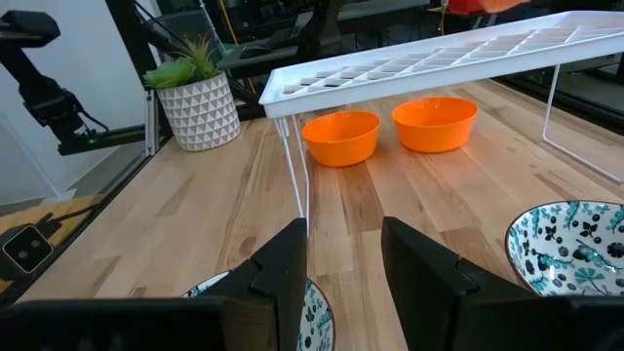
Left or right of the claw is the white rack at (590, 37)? right
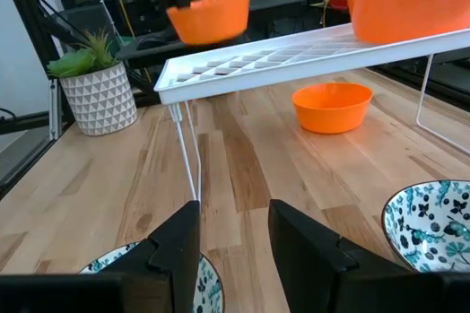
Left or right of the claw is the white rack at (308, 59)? right
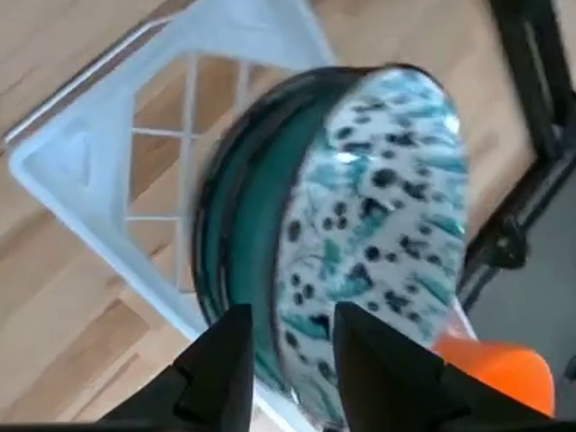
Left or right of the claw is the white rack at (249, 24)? left
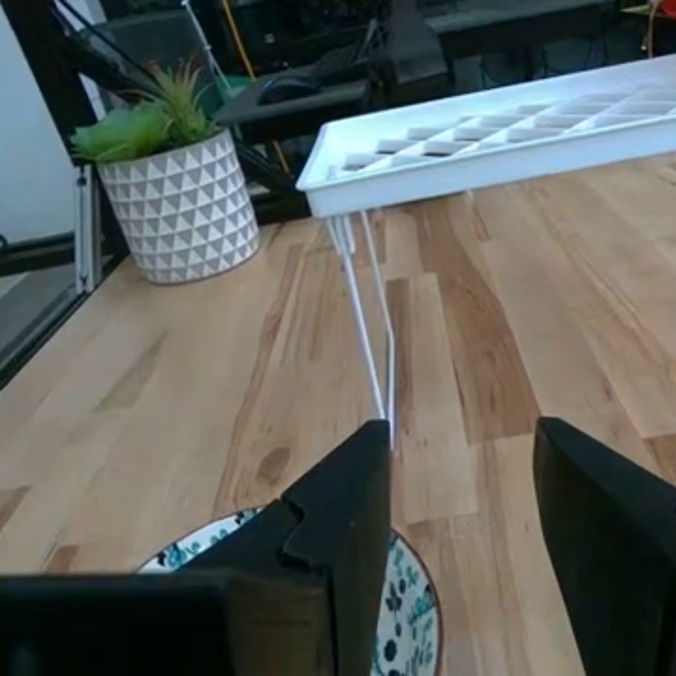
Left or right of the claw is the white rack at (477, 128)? right
